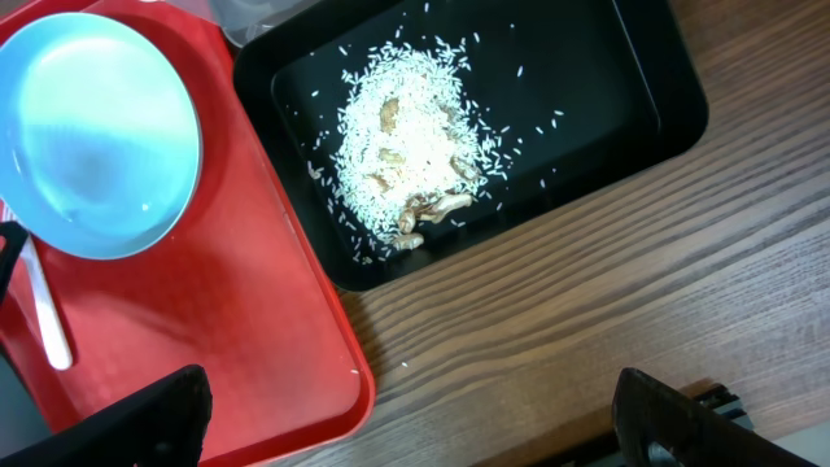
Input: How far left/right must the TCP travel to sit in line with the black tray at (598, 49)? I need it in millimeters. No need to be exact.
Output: Right 128 millimeters
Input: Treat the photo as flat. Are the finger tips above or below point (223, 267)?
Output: Below
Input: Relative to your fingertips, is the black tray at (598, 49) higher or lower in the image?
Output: Higher
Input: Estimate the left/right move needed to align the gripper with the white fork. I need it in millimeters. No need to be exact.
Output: Left 316 millimeters
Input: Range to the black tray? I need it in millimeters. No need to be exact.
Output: Around 289 millimeters
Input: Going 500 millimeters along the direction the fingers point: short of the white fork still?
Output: No
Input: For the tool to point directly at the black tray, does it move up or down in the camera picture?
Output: Up
